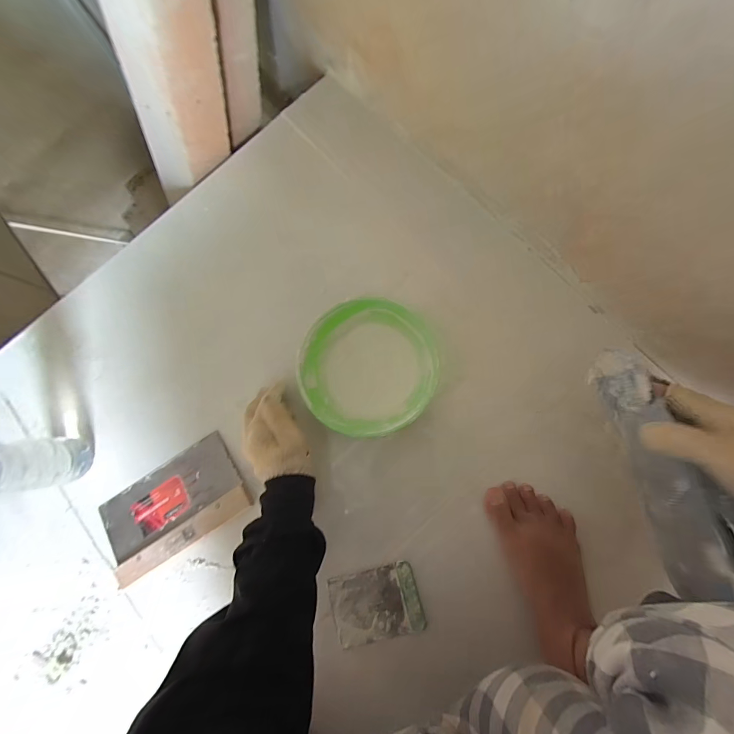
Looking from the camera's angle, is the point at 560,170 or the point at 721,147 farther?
the point at 560,170

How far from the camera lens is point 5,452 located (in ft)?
1.22

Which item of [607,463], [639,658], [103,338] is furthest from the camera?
[103,338]

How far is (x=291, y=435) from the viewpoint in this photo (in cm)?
39.3

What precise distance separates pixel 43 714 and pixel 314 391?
2.759 ft

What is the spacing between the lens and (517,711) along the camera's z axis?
247 millimetres

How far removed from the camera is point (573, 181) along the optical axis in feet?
1.16

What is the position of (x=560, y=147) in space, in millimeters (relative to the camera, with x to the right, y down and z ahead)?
(193, -219, 343)

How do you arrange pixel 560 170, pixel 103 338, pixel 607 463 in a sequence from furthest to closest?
pixel 103 338 → pixel 607 463 → pixel 560 170

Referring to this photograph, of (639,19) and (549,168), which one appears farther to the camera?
(549,168)

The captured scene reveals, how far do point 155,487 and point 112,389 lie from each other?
0.17 m

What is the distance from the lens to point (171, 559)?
446 millimetres

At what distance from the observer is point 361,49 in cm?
46.0

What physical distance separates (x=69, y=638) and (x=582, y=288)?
2.694ft

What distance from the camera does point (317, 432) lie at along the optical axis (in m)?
0.47

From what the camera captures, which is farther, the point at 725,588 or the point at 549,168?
the point at 549,168

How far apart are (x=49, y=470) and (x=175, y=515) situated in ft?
0.55

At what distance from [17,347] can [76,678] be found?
48.3 centimetres

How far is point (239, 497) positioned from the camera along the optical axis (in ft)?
1.48

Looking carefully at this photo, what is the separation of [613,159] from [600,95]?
5.3cm

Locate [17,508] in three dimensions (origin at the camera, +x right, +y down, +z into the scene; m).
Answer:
(-0.478, 0.193, 0.470)

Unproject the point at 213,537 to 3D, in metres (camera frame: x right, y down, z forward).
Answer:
(-0.200, 0.222, 0.447)

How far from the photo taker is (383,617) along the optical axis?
16.61 inches
